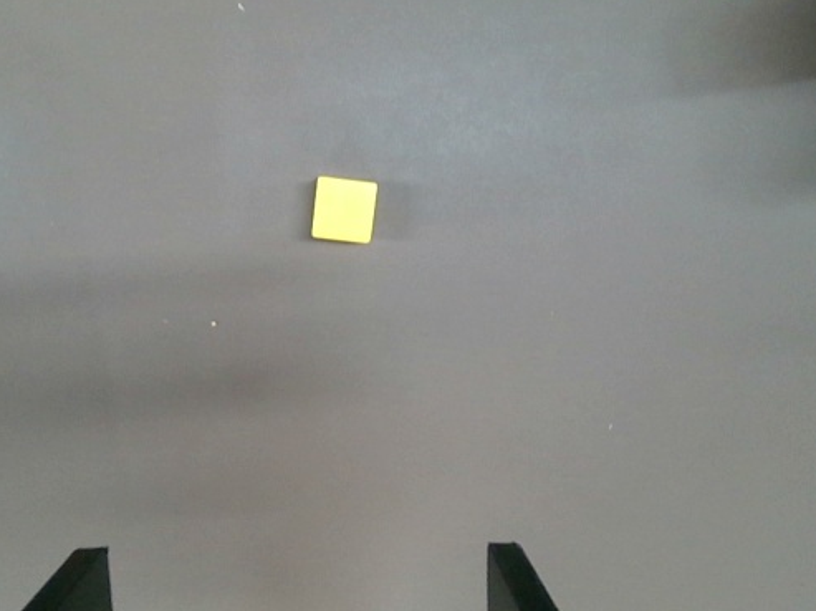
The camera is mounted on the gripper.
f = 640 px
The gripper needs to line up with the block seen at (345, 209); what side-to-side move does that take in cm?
1.7 centimeters right
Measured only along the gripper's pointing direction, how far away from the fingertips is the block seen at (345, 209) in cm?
38.6 centimeters
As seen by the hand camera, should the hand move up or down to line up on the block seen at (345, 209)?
up
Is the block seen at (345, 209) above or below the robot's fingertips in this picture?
above
